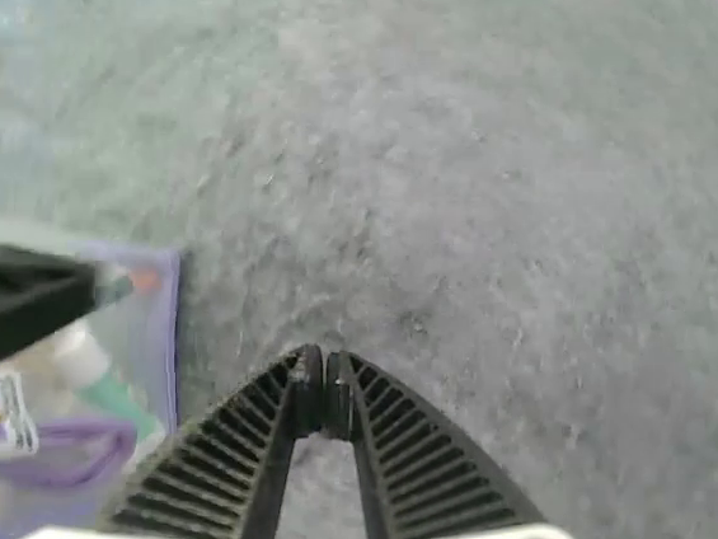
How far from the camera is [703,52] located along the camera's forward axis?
14.88 inches

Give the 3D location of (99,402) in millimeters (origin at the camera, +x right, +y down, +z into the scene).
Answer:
(-136, 70, 304)

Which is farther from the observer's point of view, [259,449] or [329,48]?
[329,48]

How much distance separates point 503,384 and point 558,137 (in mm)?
158

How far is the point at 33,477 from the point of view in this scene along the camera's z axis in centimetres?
28.8

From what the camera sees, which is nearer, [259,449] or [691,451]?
[259,449]

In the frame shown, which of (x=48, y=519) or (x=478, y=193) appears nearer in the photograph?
(x=48, y=519)

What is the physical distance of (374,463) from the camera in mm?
98

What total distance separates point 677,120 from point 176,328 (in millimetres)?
335

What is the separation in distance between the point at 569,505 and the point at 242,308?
0.21 m

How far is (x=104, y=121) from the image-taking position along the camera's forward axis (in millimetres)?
347

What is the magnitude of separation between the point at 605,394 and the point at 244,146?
0.838 ft

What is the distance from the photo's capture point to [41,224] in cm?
33.1

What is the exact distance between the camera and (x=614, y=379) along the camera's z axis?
0.33m

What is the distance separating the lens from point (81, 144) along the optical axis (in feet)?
1.12

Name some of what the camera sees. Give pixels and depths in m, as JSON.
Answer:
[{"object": "pouch", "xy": [145, 346], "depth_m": 0.316}]

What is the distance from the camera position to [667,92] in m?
0.37

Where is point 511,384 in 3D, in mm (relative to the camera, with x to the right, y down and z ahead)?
(86, 65, 323)
